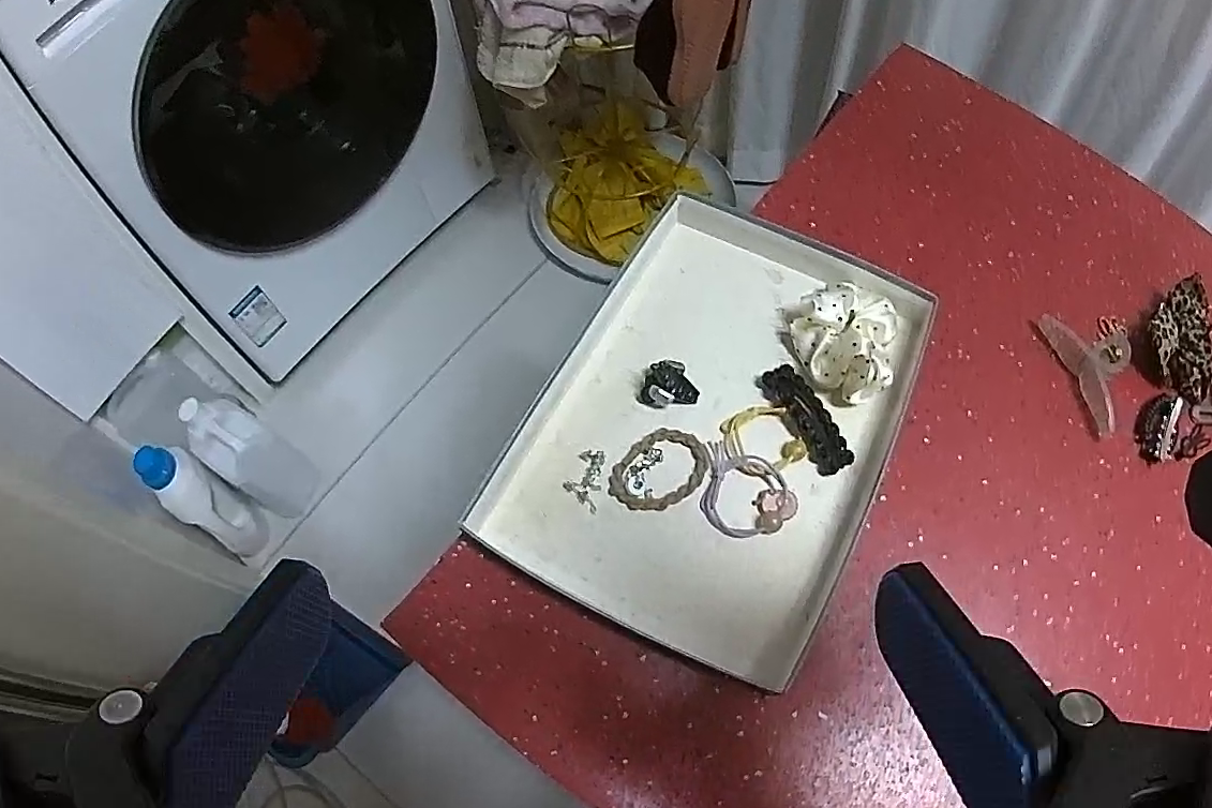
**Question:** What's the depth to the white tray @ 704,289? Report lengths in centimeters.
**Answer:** 47.1 centimeters

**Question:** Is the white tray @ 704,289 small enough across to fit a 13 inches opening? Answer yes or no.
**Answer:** Yes

